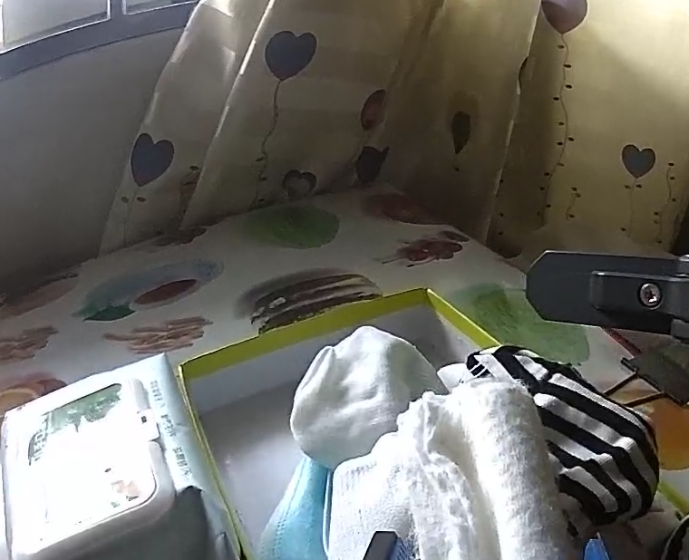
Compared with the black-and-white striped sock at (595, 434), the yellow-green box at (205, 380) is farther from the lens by 0.127 m.
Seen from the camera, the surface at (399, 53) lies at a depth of 0.522 m.
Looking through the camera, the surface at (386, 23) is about 0.491 m away.
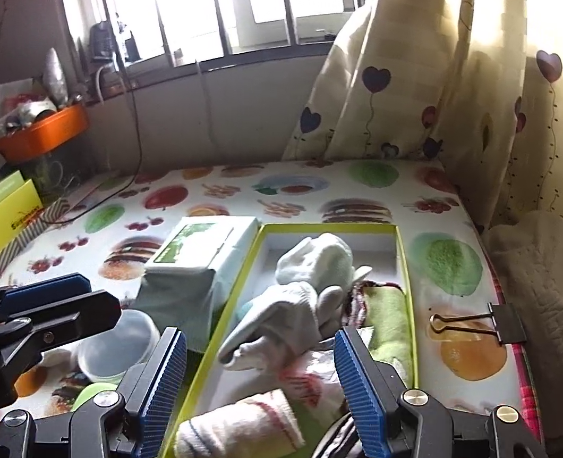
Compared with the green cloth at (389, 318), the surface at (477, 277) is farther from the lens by 0.068 m.
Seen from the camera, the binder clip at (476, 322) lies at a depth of 0.255 m.
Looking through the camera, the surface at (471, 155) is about 0.554 m away.
